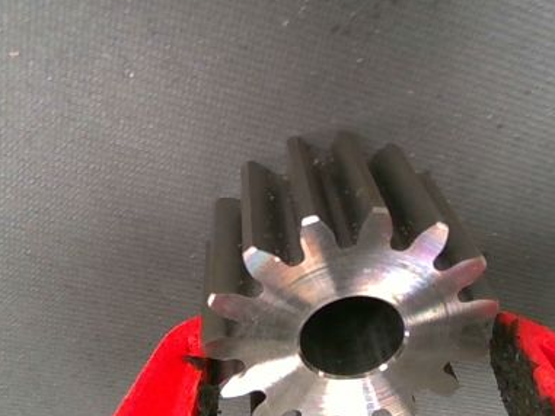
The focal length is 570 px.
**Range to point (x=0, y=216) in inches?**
3.7

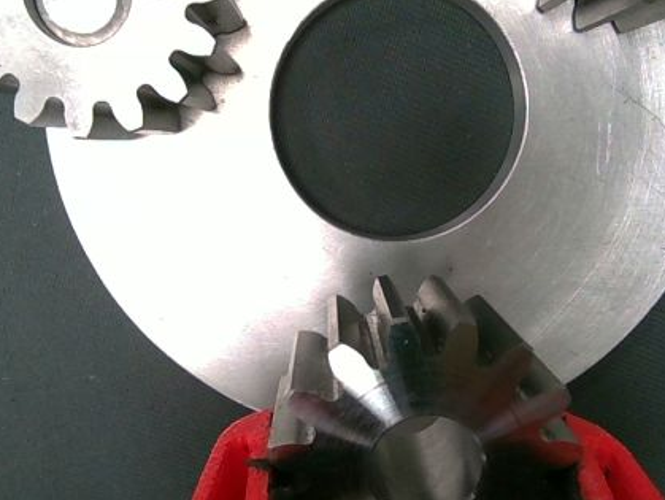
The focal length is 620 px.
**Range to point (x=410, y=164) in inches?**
5.3

